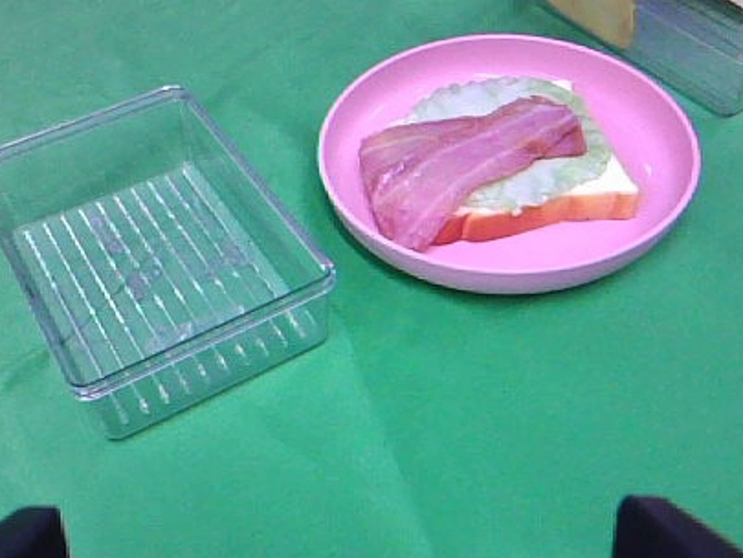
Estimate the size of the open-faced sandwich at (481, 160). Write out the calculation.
Physical span ≈ 13.9 cm
Edge pixels: (364, 178), (607, 141)
Span in pixels = √((607 - 364)² + (178 - 141)²) = 246 px
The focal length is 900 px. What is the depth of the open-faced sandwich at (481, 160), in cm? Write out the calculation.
Distance = focal length · physical span / span in pixels = 900 · 13.9 / 246 = 50.9 cm
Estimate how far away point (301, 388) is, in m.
0.445
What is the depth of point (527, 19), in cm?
64.7
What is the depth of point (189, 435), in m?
0.430
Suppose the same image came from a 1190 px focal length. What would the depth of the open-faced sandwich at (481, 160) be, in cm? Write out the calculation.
Distance = focal length · physical span / span in pixels = 1190 · 13.9 / 246 = 67.2 cm
